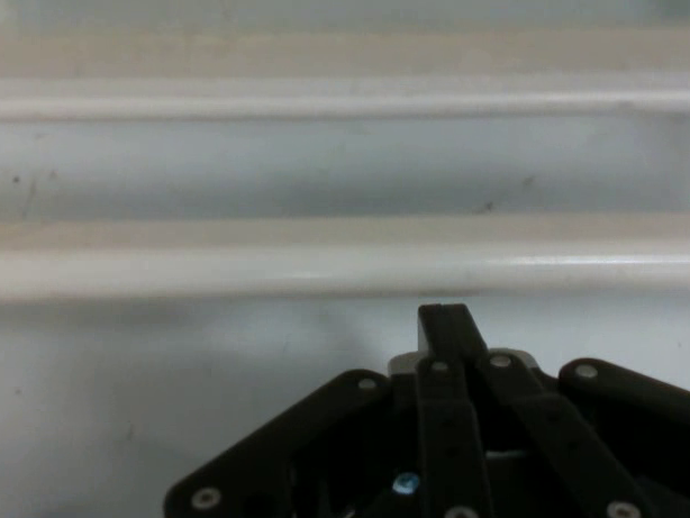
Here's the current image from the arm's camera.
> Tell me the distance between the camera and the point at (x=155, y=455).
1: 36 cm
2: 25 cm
2
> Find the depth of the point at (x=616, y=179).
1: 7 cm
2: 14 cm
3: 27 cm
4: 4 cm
3
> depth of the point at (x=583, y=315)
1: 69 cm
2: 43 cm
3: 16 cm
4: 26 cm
4
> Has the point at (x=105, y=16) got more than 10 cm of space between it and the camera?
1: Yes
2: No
1
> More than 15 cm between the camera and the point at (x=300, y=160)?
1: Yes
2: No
1
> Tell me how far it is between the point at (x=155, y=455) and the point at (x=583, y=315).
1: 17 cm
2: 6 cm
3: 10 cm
1
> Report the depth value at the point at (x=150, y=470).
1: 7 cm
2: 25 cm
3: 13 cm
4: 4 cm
2
